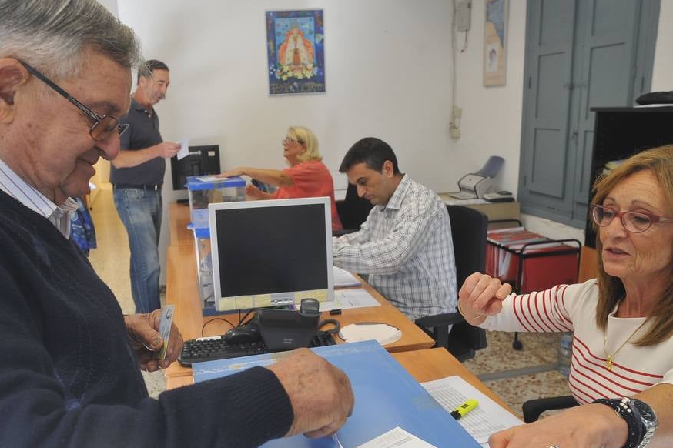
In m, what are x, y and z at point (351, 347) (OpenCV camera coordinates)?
(0.03, 0.25, 1.13)

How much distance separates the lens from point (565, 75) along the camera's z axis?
385 cm

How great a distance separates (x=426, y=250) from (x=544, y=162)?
2.02 m

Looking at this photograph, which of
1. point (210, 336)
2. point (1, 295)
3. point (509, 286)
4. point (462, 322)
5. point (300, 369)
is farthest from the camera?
point (462, 322)

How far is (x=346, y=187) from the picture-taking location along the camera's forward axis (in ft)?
17.2

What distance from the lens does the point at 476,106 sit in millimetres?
4947

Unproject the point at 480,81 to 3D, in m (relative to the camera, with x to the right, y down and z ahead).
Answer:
(1.15, -1.13, 4.83)

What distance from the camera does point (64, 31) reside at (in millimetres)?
690

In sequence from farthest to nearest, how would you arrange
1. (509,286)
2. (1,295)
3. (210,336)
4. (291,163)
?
(291,163)
(210,336)
(509,286)
(1,295)

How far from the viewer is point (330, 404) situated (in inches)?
26.2

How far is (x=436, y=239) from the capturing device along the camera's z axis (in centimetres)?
247

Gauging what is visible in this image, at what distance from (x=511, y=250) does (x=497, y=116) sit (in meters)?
1.33

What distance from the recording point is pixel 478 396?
1.40m

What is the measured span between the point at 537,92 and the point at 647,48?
0.94 metres

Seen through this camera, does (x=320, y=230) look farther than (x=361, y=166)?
No

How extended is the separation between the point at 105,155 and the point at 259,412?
1.50 feet

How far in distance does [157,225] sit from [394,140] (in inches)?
88.7

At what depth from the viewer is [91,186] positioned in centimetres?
100

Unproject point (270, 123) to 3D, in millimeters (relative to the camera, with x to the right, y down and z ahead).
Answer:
(-572, -853, 4980)

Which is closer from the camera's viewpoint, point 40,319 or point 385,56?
point 40,319

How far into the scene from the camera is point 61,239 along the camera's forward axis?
76cm

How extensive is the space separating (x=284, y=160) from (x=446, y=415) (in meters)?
4.36

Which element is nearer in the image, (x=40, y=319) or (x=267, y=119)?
(x=40, y=319)
